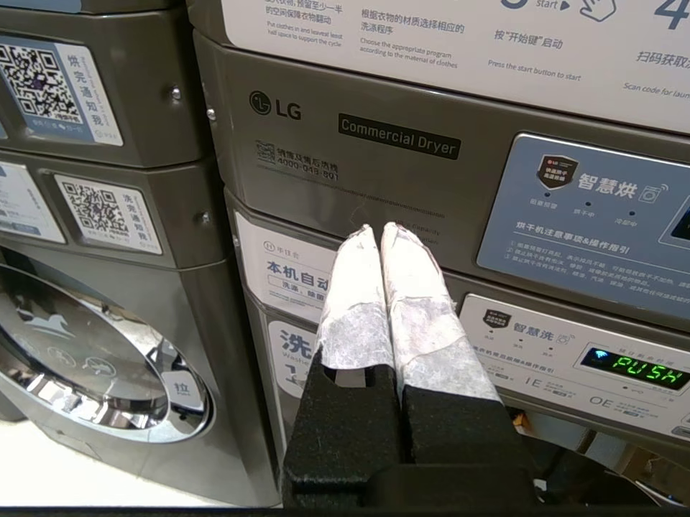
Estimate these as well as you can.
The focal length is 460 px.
Give an estimate of the distance between the point at (139, 38) and the control panel at (634, 229).
Options: 90.5 in | 14.1 in | 26.2 in | 48.7 in
14.1 in
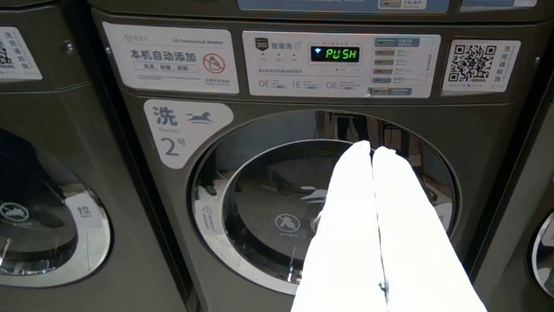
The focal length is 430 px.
Give an estimate of the distance between the point at (466, 141) and the point at (493, 53).
Options: 6.4 in | 4.5 in
6.4 in
